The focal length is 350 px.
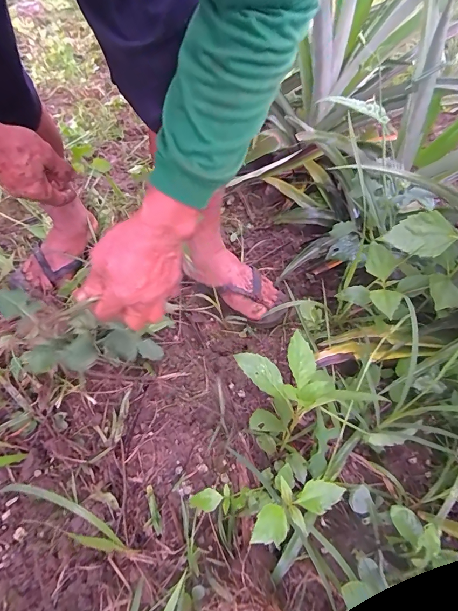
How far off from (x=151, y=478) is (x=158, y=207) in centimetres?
32.6

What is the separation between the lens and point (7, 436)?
49.8 cm

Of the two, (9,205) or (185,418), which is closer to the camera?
(185,418)

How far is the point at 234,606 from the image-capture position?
0.319 meters

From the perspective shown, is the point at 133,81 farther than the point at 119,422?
No

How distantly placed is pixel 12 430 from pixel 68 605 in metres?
0.258

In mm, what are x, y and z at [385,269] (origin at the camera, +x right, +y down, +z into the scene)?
(193, -45, 436)

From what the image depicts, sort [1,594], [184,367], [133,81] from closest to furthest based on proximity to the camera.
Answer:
[1,594] → [133,81] → [184,367]

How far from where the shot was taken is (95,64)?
224.2 cm

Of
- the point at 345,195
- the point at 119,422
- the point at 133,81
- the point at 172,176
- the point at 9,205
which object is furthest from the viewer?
the point at 9,205

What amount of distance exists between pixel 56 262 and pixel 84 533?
50.5cm

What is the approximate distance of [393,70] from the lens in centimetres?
88.8

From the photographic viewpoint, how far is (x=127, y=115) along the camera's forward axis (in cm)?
146.1

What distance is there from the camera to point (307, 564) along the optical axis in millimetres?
358

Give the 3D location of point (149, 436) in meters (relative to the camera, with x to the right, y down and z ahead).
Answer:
(-0.106, 0.174, 0.474)

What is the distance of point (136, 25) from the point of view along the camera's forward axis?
360 millimetres

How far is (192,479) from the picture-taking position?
1.443 ft

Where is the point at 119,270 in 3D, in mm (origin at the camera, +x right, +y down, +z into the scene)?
(-105, -34, 340)

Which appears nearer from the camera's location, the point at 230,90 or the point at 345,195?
the point at 230,90

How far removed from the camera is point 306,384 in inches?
14.99

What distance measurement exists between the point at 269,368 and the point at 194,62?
29.0cm

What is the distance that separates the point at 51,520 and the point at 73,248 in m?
0.501

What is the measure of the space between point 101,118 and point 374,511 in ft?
4.920
